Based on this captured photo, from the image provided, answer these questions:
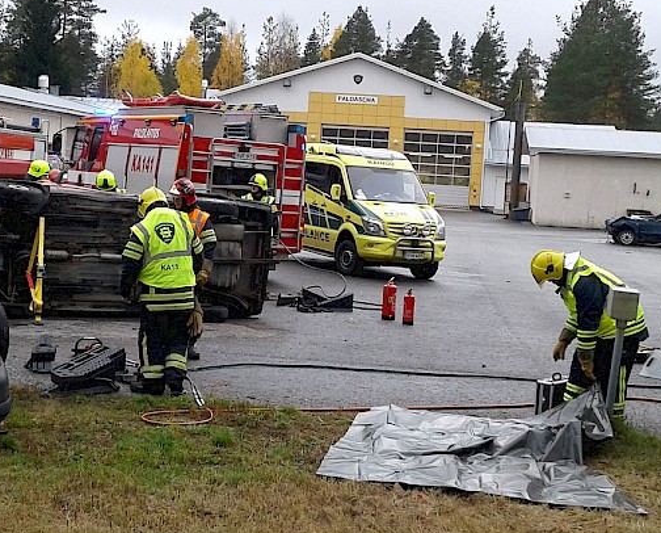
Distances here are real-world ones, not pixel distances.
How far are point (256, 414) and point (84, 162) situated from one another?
12.0 m

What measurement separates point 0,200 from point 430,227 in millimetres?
9472

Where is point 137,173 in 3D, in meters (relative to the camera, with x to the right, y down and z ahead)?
(-3.25, -1.55, 17.13)

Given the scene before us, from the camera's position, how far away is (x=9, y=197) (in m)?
11.1

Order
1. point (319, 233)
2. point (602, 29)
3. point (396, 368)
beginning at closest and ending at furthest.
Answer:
1. point (396, 368)
2. point (319, 233)
3. point (602, 29)

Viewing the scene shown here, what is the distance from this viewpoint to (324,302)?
47.8ft

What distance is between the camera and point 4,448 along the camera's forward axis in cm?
663

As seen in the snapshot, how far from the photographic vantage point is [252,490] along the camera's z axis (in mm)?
6071

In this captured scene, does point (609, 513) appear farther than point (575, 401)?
No

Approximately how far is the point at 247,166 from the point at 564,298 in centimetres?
996

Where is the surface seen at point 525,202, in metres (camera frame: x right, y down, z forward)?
(10.85, -3.54, 57.16)

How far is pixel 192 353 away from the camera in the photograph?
10.4 meters

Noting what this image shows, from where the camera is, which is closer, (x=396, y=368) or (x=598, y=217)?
(x=396, y=368)

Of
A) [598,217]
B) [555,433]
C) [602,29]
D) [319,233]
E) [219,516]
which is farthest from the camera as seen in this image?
[602,29]

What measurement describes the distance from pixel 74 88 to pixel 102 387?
67.4 meters

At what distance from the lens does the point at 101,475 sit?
6.14 meters

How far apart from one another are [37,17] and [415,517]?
6167 cm

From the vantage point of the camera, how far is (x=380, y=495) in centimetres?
617

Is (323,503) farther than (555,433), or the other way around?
(555,433)

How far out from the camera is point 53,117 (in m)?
42.2

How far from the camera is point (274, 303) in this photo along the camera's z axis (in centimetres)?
1479

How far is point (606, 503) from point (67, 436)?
3613mm

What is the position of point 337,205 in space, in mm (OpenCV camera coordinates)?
(137, -1159, 19453)
